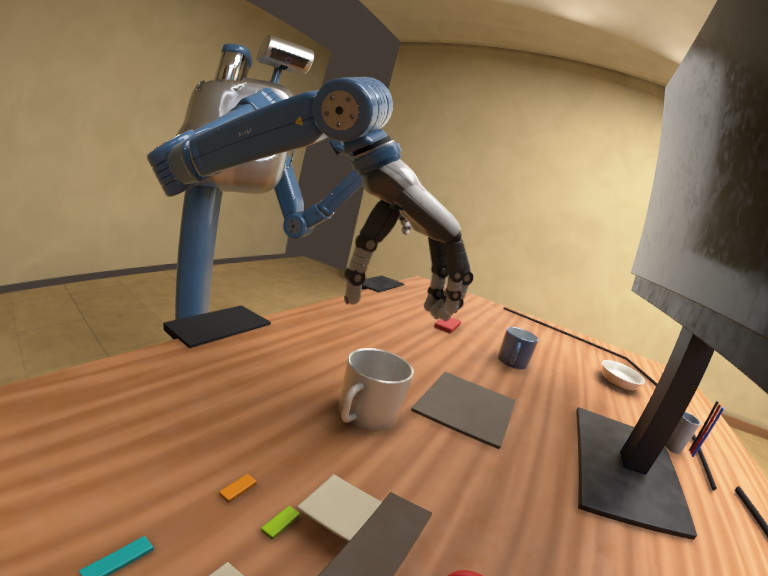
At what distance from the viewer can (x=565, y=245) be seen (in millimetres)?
2926

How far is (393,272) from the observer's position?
3.806 meters

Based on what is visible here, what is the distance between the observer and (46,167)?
1692 mm

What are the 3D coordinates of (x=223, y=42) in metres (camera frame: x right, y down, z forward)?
(-1.662, -2.542, 2.667)

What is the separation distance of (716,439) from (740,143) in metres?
0.890

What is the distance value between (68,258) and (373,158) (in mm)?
3256

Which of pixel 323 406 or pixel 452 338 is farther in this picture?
pixel 452 338

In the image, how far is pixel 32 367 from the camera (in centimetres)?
109.6

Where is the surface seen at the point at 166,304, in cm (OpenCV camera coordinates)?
(-167.7, 12.7, 229.6)

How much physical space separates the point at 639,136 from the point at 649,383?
2695mm

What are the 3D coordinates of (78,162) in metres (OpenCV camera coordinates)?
(-2.556, -1.050, 1.946)

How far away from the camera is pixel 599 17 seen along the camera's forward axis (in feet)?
5.627

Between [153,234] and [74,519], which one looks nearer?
[74,519]

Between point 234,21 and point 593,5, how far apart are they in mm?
3374

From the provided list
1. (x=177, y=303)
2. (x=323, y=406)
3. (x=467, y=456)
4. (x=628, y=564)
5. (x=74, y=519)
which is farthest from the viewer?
(x=177, y=303)

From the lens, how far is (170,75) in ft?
7.779

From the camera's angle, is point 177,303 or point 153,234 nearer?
point 177,303

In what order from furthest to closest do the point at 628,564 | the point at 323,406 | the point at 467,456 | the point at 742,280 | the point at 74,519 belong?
the point at 323,406
the point at 467,456
the point at 628,564
the point at 742,280
the point at 74,519

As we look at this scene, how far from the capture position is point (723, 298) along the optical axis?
294 mm

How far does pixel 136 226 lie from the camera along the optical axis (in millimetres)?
2686

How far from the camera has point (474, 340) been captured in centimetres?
104.7

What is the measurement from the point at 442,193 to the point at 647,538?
133.61 inches

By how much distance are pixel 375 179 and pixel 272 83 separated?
3.043 feet
